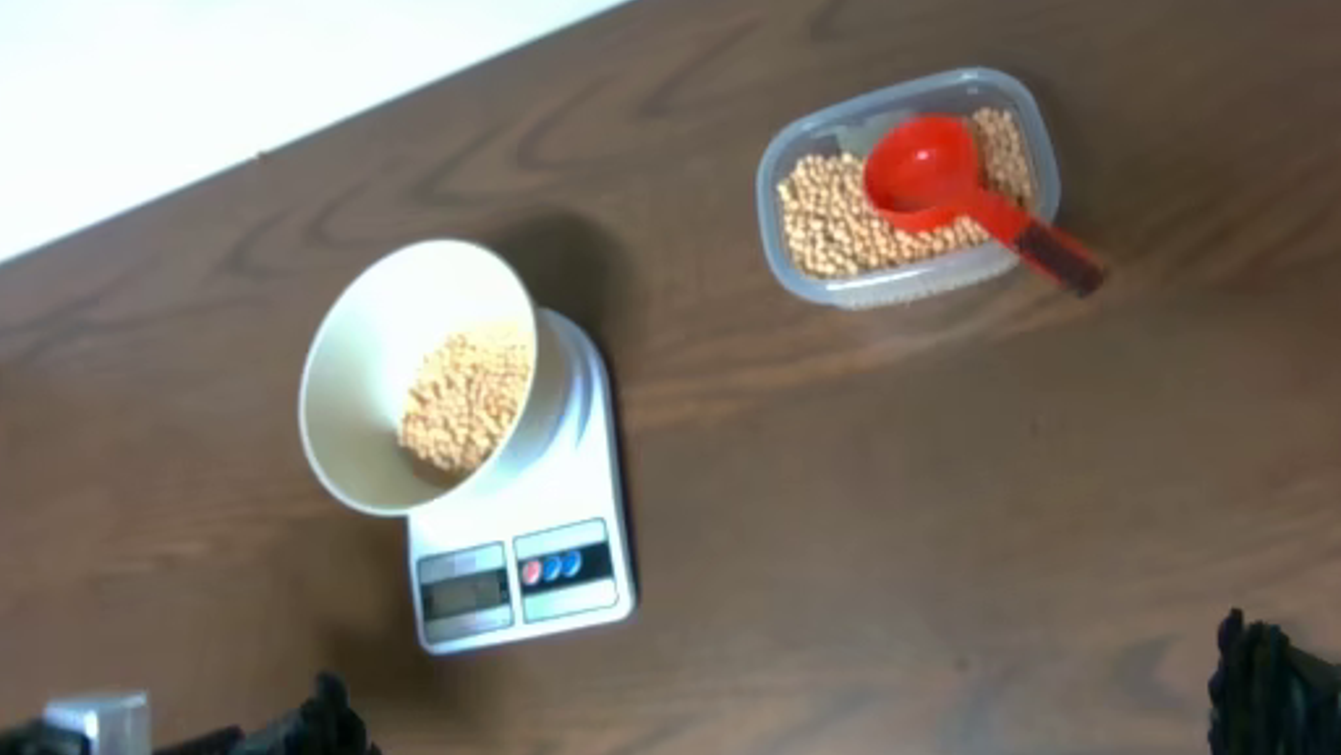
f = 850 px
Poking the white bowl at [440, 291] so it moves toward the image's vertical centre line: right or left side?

left

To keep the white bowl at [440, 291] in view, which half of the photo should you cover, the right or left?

right

